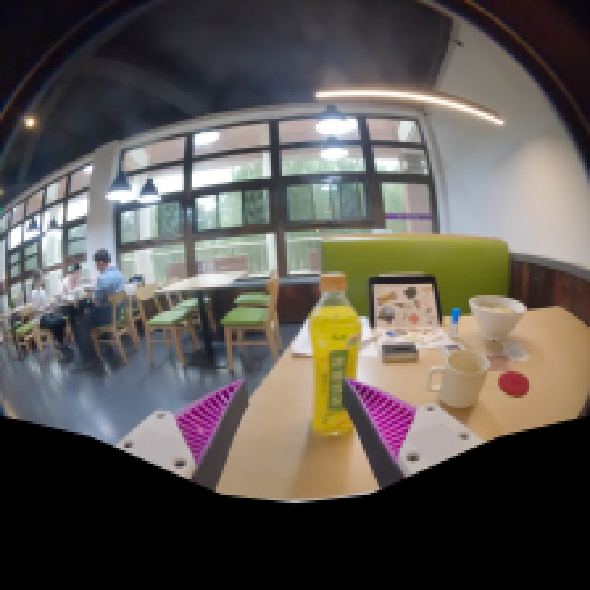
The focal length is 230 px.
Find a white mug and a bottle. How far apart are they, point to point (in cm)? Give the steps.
White mug: pixel (472, 377), depth ≈ 25.2 cm
Bottle: pixel (335, 327), depth ≈ 24.7 cm
Difference across the image ≈ 24.3 cm
Depth difference = 25.2 - 24.7 = 0.5 cm
Straight-line distance = √(difference across the image² + depth difference²) = √(24.3² + 0.5²) = 24.3 cm
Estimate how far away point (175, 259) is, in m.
3.217
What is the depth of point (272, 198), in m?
3.025
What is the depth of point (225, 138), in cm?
279.1
